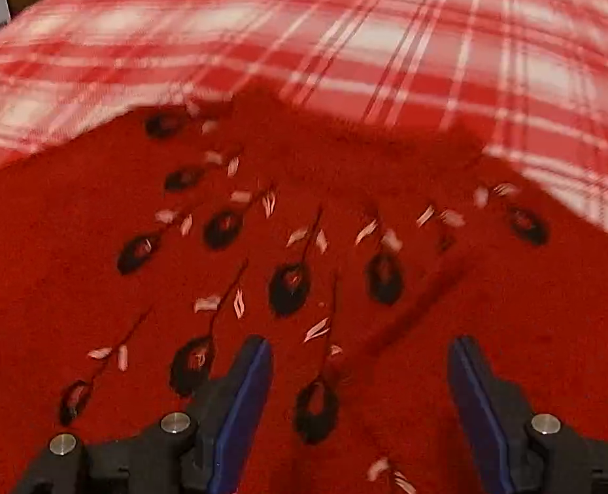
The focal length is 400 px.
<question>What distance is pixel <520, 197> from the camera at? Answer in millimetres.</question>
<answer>217 millimetres</answer>
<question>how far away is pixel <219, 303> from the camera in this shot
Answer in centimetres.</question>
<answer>20.3 centimetres</answer>
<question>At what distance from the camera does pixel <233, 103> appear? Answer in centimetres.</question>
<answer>26.9 centimetres</answer>
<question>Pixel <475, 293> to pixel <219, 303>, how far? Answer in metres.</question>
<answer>0.131 metres</answer>
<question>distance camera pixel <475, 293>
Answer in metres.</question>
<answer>0.191 metres</answer>
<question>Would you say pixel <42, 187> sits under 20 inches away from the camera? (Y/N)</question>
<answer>Y</answer>
